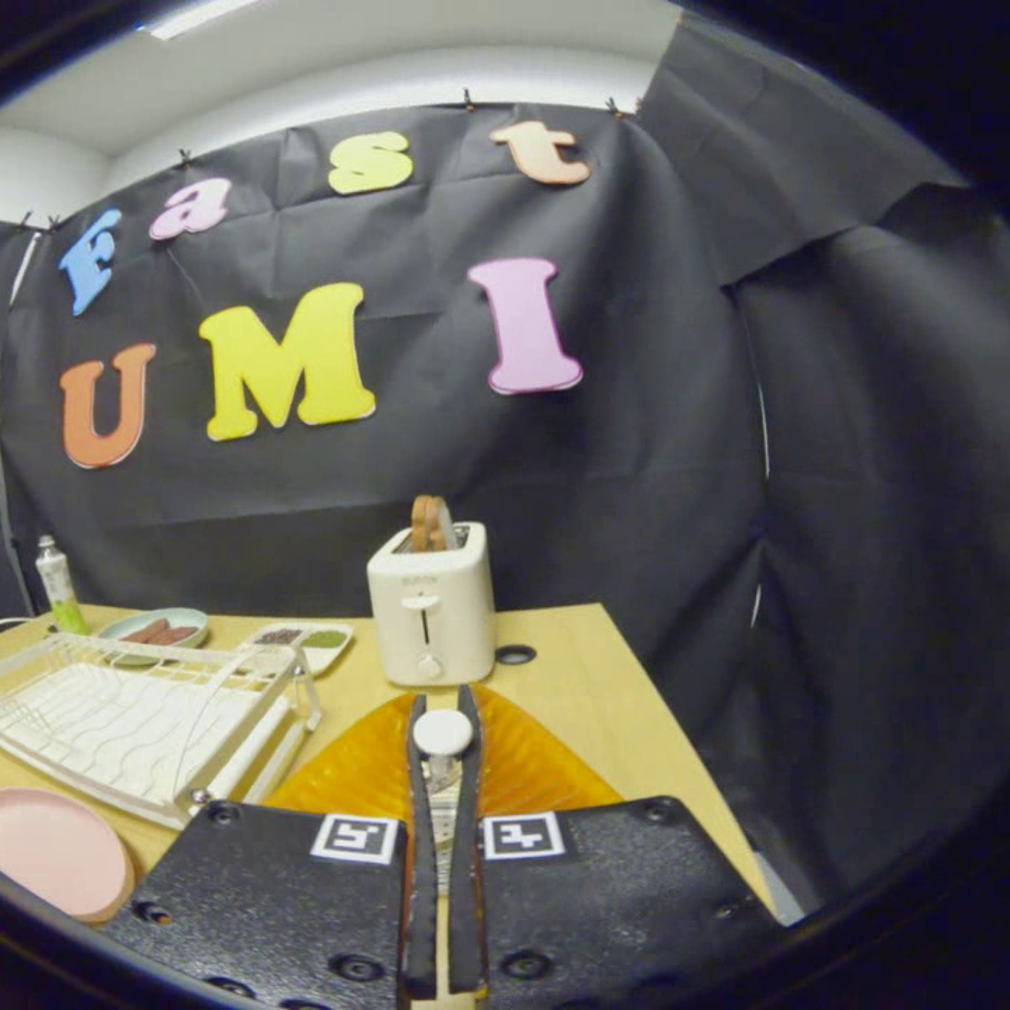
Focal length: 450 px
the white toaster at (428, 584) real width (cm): 12.6
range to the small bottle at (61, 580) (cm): 56.5
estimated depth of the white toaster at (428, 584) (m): 0.443
